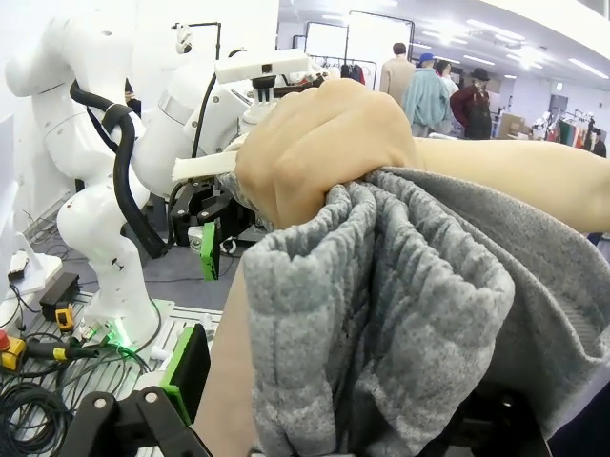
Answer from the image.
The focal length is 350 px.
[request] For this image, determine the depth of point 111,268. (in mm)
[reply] Roughly 631 mm.
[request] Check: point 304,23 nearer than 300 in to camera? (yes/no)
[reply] yes
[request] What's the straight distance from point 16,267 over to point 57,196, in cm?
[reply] They're about 275.1 cm apart.
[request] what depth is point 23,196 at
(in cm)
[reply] Depth: 227.2 cm.
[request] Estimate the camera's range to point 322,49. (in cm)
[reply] Estimated at 440.0 cm.
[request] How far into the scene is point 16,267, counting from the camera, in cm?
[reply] Looks like 77.7 cm.
